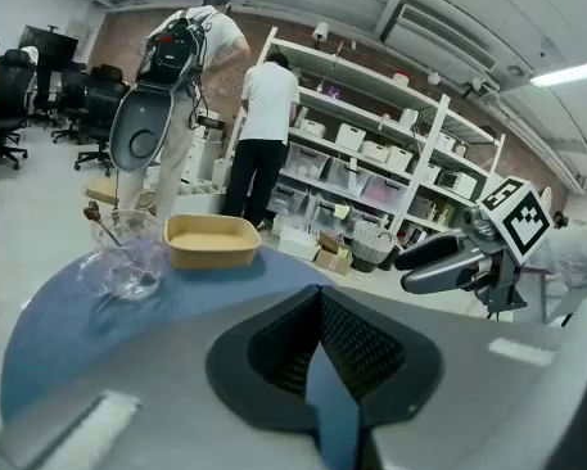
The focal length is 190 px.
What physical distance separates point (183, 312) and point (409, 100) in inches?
94.91

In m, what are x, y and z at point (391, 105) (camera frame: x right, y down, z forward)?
(1.190, -1.562, 1.854)

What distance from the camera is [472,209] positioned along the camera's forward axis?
18.8 cm

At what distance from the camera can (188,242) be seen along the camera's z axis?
0.354 metres

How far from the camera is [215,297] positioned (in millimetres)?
280

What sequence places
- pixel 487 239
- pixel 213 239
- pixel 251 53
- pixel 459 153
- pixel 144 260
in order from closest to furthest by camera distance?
pixel 487 239
pixel 144 260
pixel 213 239
pixel 459 153
pixel 251 53

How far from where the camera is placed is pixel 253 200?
62.16 inches

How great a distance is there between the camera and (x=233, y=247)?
39.5 cm

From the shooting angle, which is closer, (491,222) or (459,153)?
(491,222)

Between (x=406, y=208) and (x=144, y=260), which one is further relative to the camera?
(x=406, y=208)

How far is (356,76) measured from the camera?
149.8cm

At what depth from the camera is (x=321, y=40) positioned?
53.42 inches

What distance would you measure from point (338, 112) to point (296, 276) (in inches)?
83.49

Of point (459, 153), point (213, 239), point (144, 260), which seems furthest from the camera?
point (459, 153)

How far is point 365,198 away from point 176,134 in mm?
1709

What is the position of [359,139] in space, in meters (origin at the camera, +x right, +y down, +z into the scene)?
(0.619, -0.903, 1.625)

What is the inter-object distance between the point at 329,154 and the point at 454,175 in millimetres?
1554

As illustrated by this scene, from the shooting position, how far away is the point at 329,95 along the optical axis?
163.9cm

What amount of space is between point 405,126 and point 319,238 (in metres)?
1.480

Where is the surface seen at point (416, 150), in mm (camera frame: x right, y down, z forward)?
(1459, -958, 1870)

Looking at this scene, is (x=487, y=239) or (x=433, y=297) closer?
(x=487, y=239)

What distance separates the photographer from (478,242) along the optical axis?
6.58 inches

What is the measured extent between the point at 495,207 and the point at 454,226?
8.769 ft
